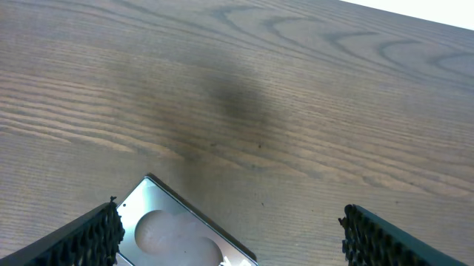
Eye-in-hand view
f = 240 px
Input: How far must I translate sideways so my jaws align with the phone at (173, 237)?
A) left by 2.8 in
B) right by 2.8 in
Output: A) left by 2.8 in
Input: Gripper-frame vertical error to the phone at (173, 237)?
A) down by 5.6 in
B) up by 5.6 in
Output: A) down by 5.6 in
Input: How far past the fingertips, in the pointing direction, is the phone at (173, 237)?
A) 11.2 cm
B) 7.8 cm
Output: A) 11.2 cm
